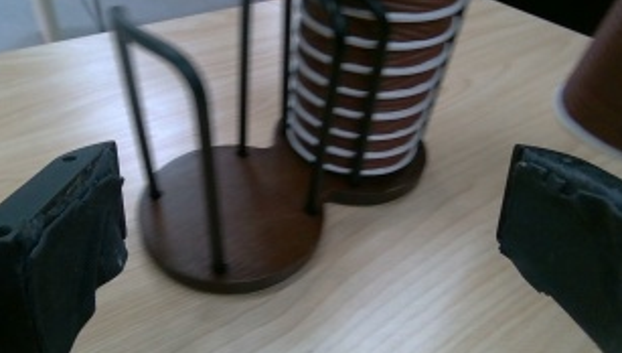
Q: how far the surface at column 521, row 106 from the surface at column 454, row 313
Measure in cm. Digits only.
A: 23.4
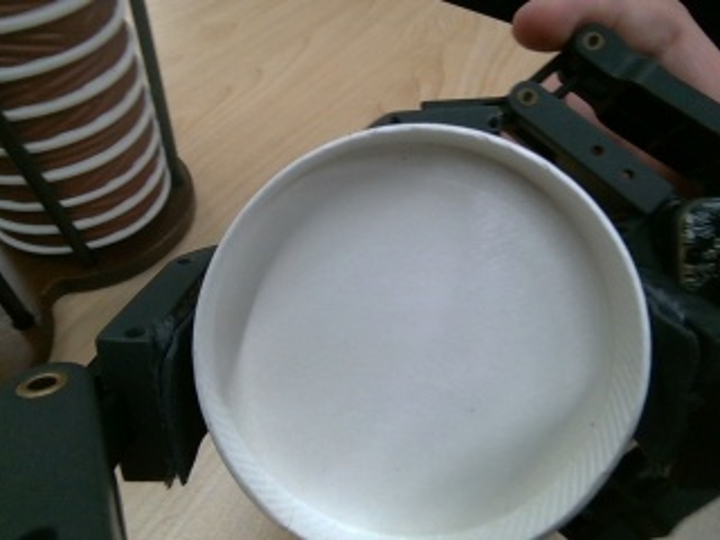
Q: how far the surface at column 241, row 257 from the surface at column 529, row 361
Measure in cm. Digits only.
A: 4.8
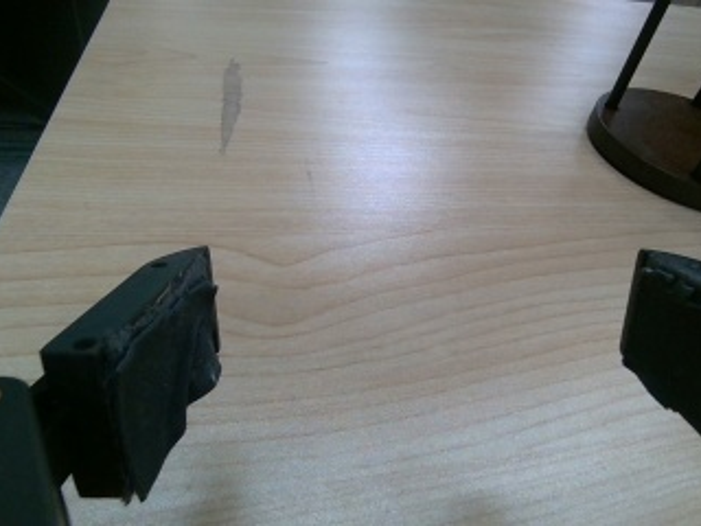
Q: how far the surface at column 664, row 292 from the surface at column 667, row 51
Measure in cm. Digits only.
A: 39.7
